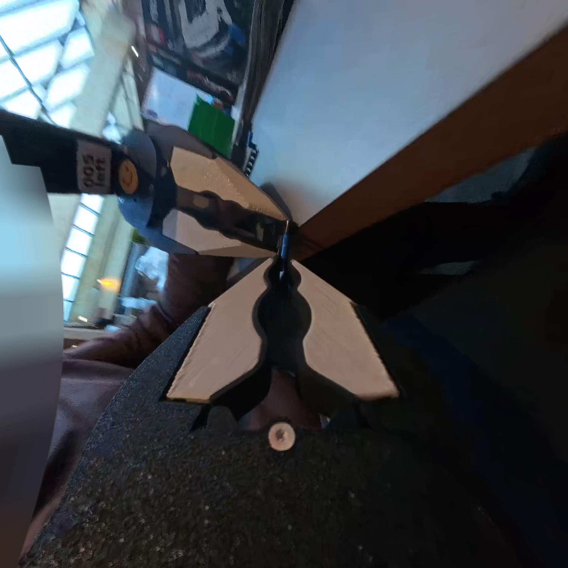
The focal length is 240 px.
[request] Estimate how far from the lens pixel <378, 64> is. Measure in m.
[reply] 0.100 m
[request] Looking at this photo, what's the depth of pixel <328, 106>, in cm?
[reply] 13.7 cm
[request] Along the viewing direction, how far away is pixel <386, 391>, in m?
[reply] 0.065 m
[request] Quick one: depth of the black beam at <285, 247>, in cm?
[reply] 14.4 cm
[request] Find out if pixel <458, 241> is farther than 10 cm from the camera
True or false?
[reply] true
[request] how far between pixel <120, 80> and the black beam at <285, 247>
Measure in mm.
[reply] 7062 mm
